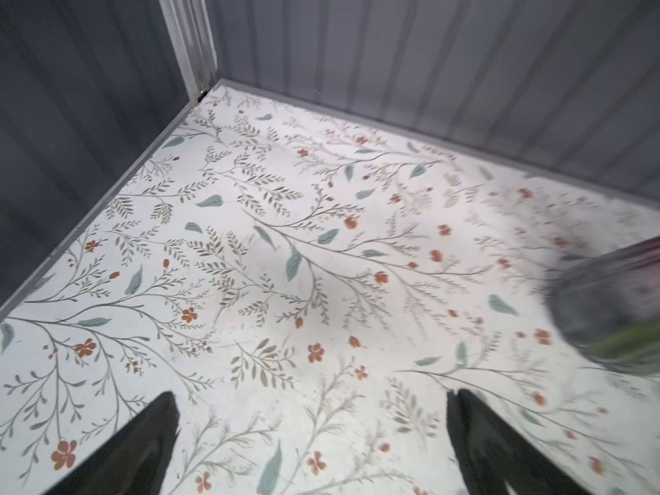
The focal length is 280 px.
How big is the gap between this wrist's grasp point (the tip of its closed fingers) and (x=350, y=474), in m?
0.173

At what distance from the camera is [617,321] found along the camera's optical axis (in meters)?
0.251

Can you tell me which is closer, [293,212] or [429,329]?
[429,329]

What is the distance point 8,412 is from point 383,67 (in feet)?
1.763

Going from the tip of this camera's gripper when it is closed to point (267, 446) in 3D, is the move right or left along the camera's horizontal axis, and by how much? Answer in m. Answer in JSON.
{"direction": "left", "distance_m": 0.045}

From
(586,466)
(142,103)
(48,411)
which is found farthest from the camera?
(142,103)

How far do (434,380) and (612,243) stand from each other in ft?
0.998

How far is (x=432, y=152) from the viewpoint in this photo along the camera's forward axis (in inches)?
16.56

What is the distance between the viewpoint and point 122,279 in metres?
0.273

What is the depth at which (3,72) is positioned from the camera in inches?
10.15

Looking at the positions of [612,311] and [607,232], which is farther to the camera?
[607,232]

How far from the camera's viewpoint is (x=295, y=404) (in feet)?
0.785

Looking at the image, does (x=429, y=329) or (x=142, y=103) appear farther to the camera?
(x=142, y=103)

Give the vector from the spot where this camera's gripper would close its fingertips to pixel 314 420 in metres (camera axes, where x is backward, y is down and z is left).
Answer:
(-0.140, 0.087, 0.008)

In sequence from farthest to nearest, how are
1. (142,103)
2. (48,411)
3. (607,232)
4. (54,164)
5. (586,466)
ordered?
(142,103) > (607,232) > (54,164) > (586,466) > (48,411)

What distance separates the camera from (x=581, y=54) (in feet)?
1.112

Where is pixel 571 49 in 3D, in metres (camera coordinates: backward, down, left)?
(-0.337, -0.214, -0.277)

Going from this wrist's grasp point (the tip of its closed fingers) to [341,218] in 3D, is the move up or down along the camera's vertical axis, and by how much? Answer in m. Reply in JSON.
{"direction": "up", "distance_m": 0.084}

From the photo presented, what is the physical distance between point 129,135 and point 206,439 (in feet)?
1.318

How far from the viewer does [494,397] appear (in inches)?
10.37

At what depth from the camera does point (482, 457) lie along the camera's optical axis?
0.081 m

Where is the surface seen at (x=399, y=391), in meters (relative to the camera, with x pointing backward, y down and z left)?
(-0.255, 0.122, -0.062)

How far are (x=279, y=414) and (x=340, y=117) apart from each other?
1.280 ft

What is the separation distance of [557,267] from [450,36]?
0.294 metres

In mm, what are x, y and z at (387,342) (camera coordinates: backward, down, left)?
(-276, 87, -55)

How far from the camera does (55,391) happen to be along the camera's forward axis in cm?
22.0

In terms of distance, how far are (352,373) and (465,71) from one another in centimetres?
38.7
